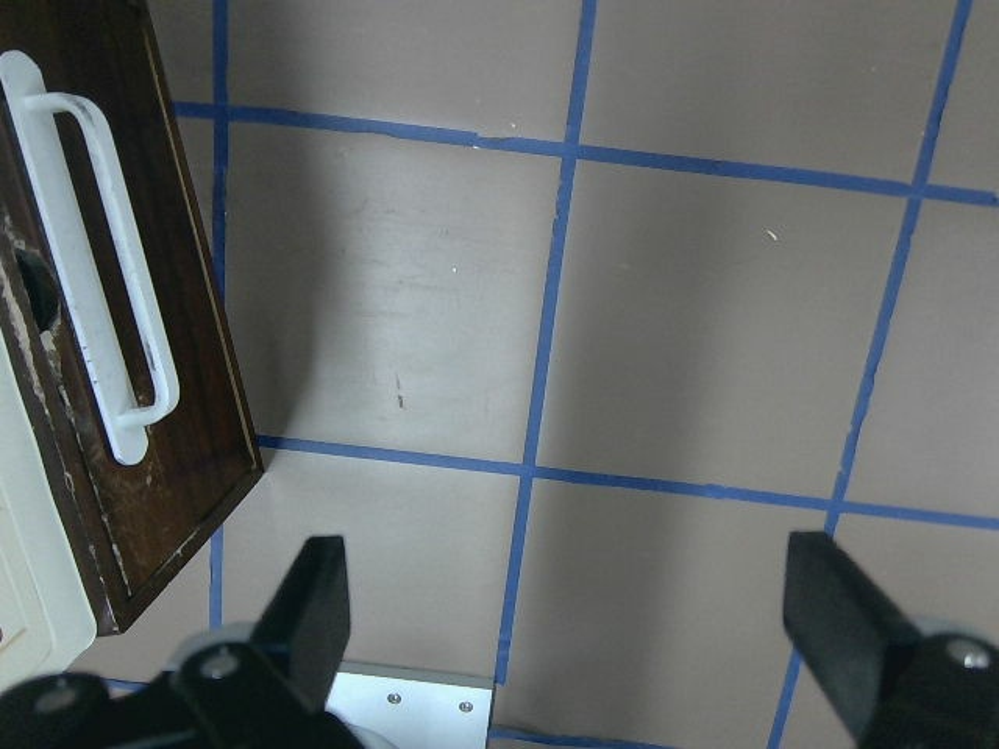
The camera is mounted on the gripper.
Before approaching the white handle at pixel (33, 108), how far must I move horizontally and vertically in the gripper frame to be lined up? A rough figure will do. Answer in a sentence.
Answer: The in-plane displacement from the gripper axis to the white handle at pixel (33, 108) amounts to 24 centimeters to the left and 12 centimeters up.
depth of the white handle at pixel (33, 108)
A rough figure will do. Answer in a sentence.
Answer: The camera is separated from the white handle by 33 centimeters.
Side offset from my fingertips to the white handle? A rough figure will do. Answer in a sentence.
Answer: The left/right gap between the gripper fingers and the white handle measures 24 centimeters to the left.
